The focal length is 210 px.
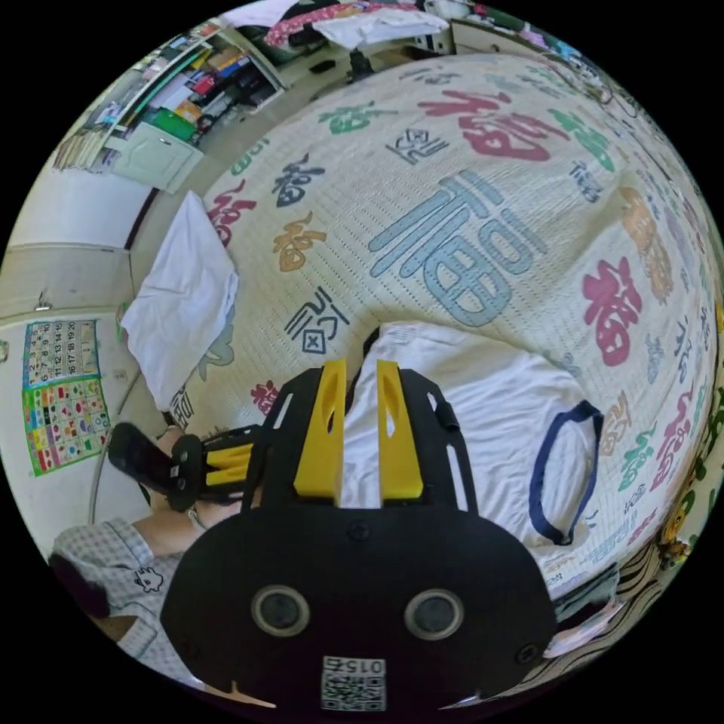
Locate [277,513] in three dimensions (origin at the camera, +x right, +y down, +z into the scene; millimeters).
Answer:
(-23, 40, 47)

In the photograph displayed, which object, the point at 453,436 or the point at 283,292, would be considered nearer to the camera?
the point at 453,436

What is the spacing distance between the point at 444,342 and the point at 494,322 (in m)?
0.055

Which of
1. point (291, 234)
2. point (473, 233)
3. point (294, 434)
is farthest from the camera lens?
point (291, 234)

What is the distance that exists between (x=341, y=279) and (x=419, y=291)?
0.081 metres

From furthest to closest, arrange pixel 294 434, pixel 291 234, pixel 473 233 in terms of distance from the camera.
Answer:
pixel 291 234 > pixel 473 233 > pixel 294 434

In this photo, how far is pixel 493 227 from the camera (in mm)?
161

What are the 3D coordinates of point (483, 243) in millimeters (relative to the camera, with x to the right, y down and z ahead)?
(121, -123, 167)

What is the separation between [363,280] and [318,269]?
5.2 centimetres

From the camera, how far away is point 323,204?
7.89 inches

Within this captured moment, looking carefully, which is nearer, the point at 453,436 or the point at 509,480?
the point at 453,436

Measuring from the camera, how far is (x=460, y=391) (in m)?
0.175

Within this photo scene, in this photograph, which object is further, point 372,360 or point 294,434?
point 372,360

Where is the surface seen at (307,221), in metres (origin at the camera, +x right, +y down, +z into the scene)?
(-0.063, -0.171, 0.208)

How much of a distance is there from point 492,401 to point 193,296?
40.8 cm

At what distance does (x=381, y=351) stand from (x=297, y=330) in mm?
99

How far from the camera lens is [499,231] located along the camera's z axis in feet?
0.526

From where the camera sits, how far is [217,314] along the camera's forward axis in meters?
0.246

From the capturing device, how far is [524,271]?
0.160m

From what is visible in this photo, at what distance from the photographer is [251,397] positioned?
256 mm

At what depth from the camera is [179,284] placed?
0.246 m

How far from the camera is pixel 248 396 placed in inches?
10.11

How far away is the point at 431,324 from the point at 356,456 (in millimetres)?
149
